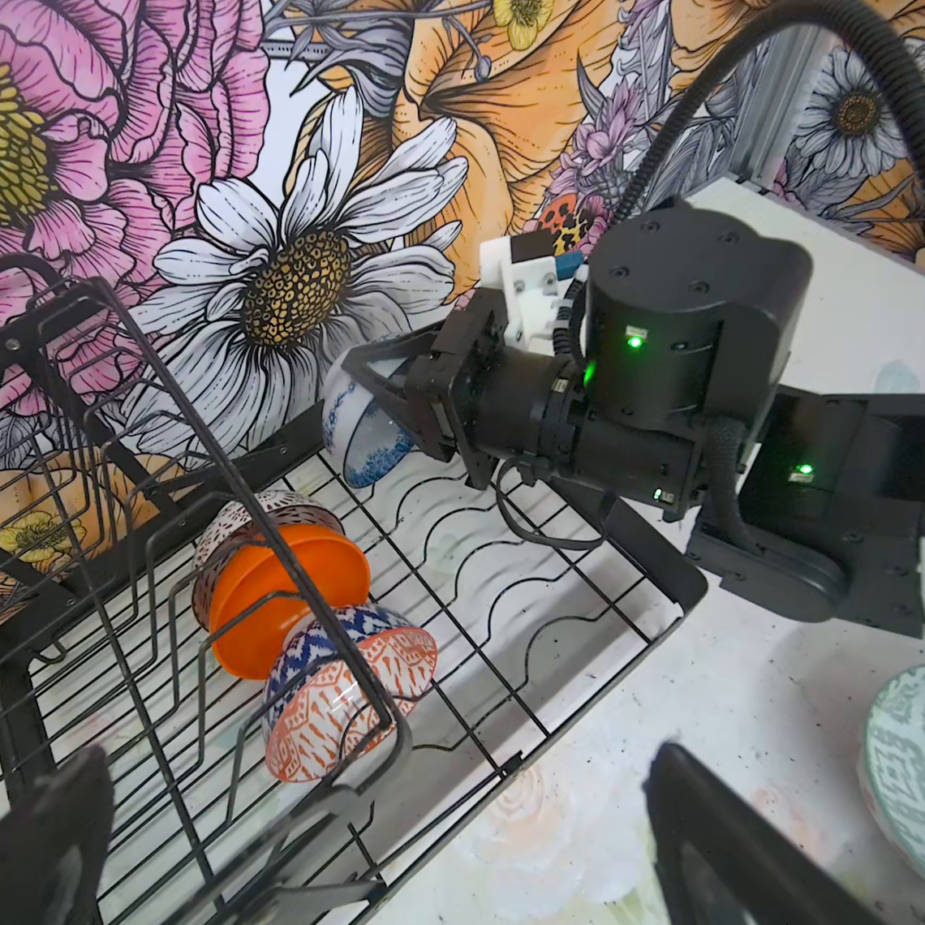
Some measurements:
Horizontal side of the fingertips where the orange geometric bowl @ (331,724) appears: left
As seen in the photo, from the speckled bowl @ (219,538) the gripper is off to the right.
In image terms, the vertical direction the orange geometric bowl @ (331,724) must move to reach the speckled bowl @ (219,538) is up.
